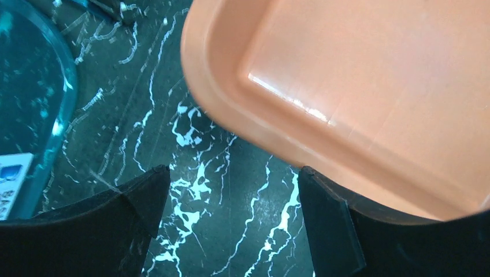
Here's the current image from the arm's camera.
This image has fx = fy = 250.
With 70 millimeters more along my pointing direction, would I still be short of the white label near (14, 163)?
no
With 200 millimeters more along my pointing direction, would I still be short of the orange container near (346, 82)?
no
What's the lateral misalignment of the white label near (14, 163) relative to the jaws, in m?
left 0.193
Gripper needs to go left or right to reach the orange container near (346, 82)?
right
